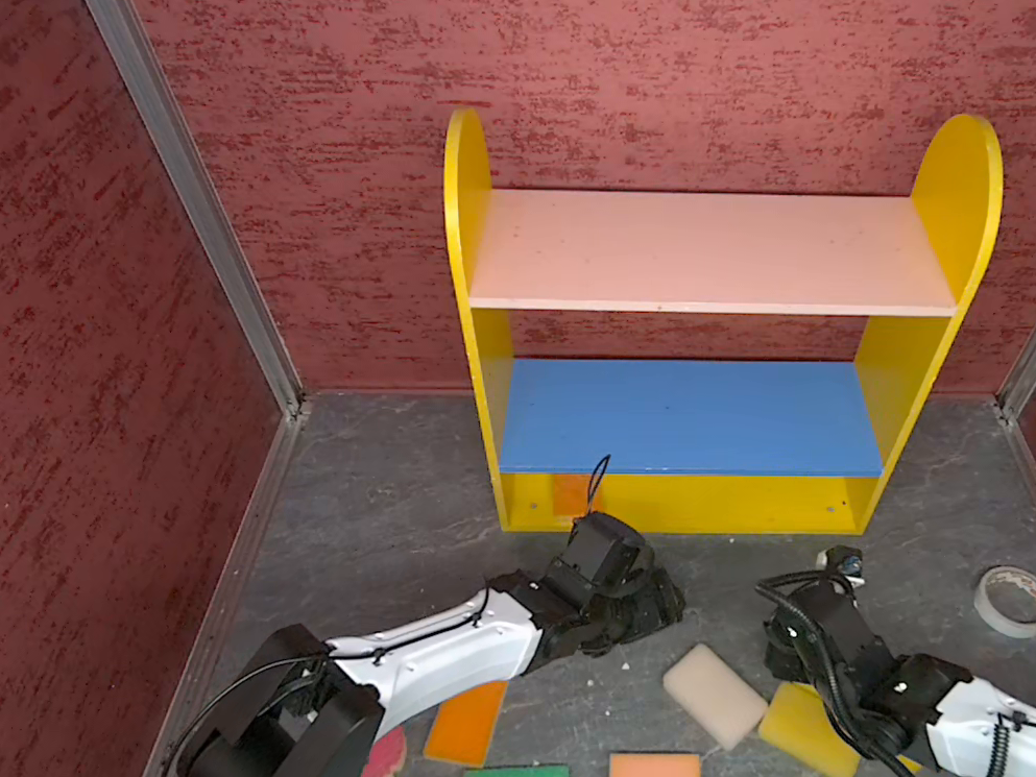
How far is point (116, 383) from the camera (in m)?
0.844
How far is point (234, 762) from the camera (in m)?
0.465
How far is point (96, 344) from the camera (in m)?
0.807
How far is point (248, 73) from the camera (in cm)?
88.3
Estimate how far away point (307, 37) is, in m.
0.846
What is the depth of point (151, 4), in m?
0.830
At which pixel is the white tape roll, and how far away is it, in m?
(1010, 602), 1.001 m
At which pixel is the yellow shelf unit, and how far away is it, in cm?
(702, 448), 92.8 cm
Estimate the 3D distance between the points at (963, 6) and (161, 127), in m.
0.932
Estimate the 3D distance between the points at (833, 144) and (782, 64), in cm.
12.4
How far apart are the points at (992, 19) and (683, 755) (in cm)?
88.9
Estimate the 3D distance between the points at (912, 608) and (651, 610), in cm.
41.3
